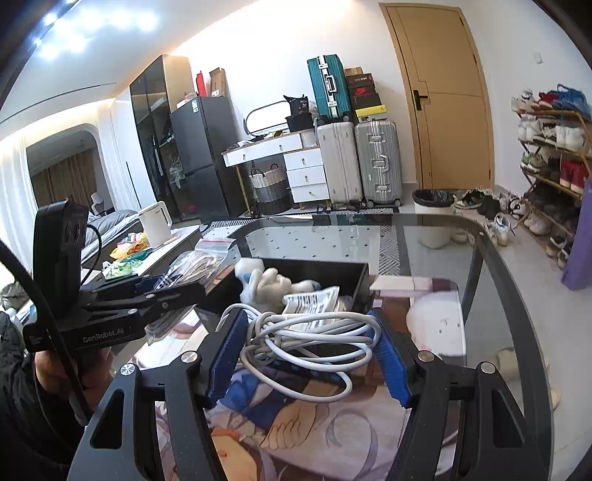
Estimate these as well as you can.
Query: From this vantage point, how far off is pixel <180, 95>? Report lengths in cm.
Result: 185.6 cm
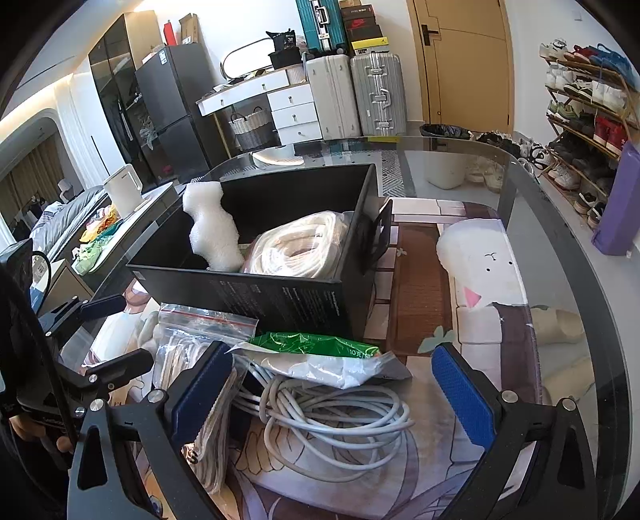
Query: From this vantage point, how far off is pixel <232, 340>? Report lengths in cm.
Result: 12.5 cm
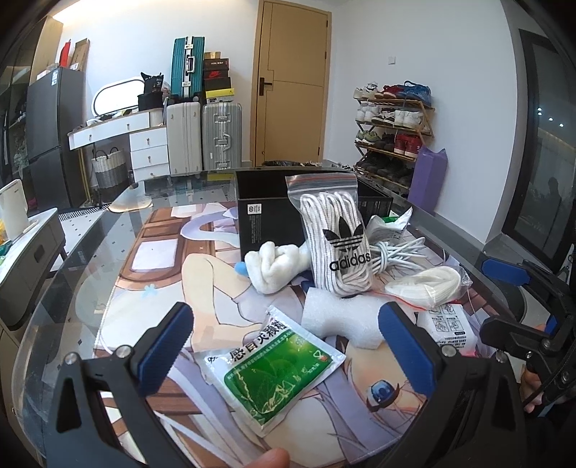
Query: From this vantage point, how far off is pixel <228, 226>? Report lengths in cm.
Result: 30.1 cm
